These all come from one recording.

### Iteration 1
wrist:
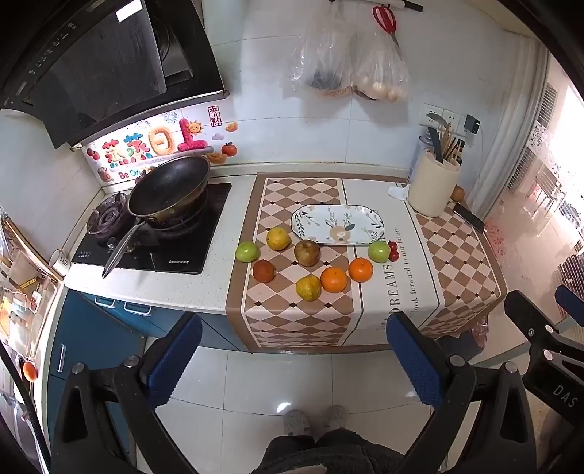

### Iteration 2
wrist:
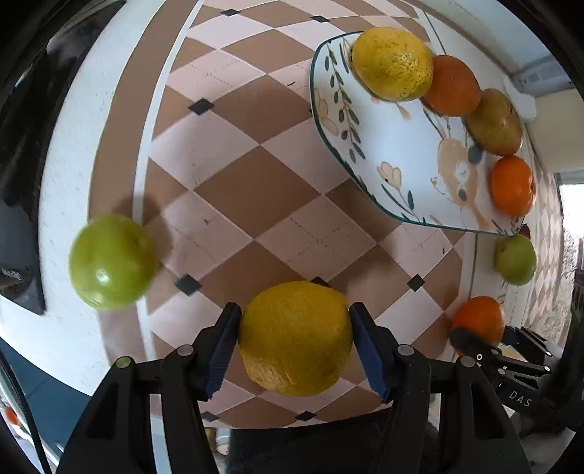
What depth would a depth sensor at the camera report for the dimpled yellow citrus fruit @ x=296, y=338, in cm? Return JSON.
{"estimate_cm": 8.6}
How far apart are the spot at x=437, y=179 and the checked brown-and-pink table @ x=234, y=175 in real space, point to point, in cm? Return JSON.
{"estimate_cm": 15.0}
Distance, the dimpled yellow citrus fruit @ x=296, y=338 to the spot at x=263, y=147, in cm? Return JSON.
{"estimate_cm": 11.0}
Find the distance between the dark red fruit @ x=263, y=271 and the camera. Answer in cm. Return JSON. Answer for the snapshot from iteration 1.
{"estimate_cm": 53.1}
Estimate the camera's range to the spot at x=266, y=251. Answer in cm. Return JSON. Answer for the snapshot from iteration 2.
{"estimate_cm": 13.5}
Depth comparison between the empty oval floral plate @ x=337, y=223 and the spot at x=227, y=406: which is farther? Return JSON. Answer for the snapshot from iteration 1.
{"estimate": "spot at x=227, y=406"}
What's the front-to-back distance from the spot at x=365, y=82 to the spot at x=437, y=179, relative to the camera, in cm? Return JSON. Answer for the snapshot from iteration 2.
{"estimate_cm": 2.9}
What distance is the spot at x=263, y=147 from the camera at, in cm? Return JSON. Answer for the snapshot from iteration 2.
{"estimate_cm": 12.9}
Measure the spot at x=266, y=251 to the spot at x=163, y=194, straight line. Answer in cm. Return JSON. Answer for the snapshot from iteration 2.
{"estimate_cm": 7.6}
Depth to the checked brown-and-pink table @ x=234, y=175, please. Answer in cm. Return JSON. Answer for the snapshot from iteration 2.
{"estimate_cm": 12.8}
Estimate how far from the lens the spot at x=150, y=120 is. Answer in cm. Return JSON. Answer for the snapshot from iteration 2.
{"estimate_cm": 11.3}
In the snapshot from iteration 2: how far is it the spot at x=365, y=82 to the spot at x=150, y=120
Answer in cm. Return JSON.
{"estimate_cm": 14.9}
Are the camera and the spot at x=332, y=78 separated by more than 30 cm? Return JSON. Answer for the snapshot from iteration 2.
{"estimate": false}
